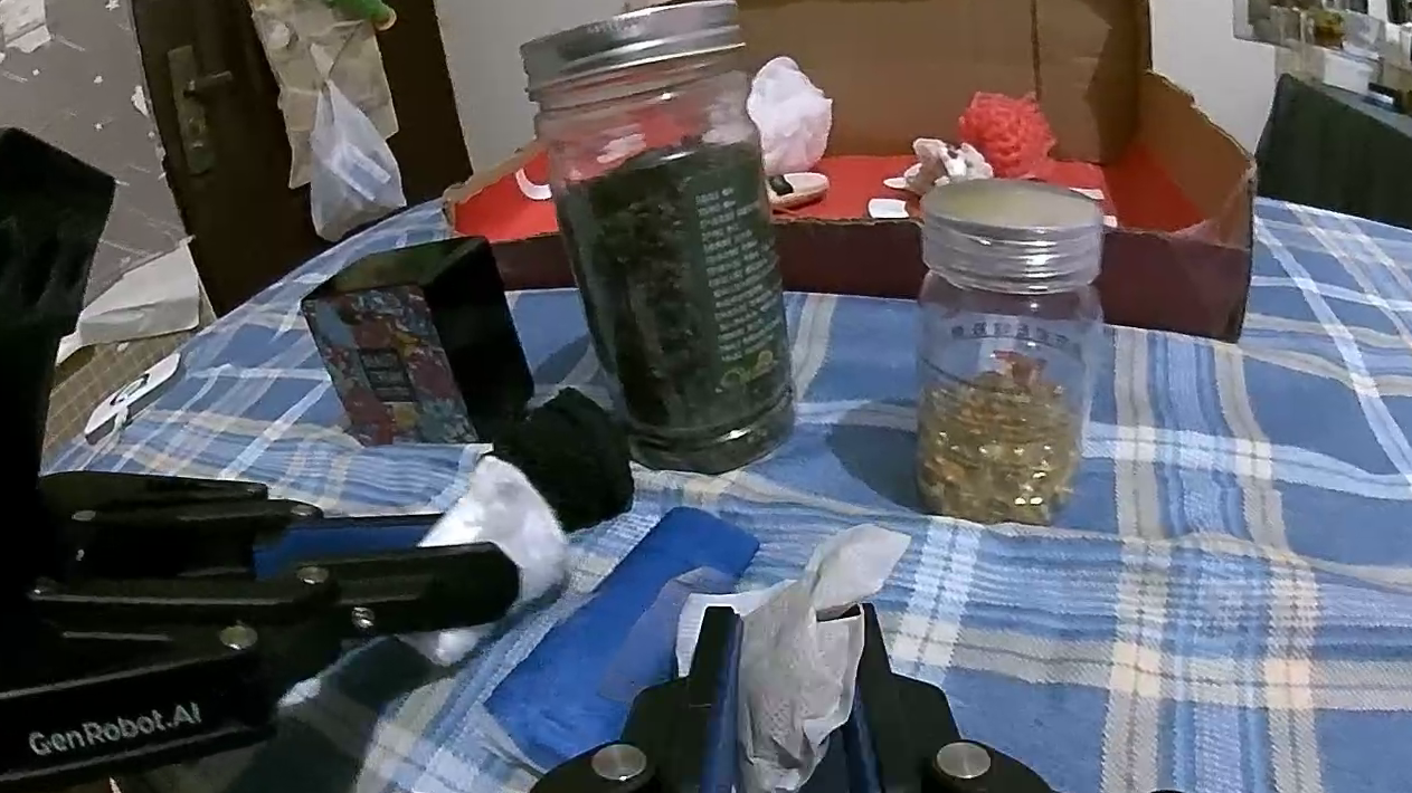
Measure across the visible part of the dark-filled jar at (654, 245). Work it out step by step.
Real size ≈ 5.3 cm
Edge pixels: (570, 262), (771, 223)
Size in the image = √((771 − 570)² + (262 − 223)²) = 205 px
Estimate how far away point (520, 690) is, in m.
0.127
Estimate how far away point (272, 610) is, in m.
0.095
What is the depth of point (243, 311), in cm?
44.0
